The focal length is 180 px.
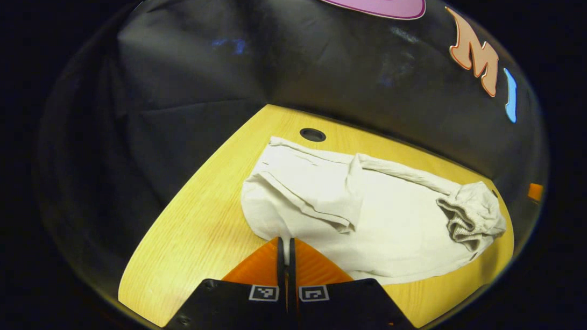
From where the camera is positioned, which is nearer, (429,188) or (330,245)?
(330,245)

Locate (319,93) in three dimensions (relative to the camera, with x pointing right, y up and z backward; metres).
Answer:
(0.062, 0.188, -0.363)

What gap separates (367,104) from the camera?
1.174 feet

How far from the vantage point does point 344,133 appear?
0.362m

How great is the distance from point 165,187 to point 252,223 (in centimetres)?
42.9

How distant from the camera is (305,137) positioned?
1.019 ft

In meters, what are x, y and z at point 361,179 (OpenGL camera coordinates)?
(0.093, -0.022, -0.221)

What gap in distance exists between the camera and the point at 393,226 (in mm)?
174

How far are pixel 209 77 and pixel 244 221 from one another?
36.2cm

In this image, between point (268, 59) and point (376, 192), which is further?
point (268, 59)

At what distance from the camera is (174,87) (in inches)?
11.24

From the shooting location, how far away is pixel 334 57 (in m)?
0.296

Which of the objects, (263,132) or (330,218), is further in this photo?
(263,132)

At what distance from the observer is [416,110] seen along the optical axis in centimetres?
33.2

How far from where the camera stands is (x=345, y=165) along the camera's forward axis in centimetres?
24.1

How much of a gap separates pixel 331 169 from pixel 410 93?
1.035 feet

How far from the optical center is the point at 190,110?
344 millimetres

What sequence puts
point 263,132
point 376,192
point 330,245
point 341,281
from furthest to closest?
point 263,132 > point 376,192 > point 330,245 > point 341,281

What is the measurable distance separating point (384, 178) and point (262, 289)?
0.238 meters

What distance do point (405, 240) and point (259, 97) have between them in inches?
17.30

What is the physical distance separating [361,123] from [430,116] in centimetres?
20.1

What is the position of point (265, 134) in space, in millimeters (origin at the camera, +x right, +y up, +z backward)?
(-49, 61, -293)

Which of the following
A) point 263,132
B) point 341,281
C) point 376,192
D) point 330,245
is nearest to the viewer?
point 341,281
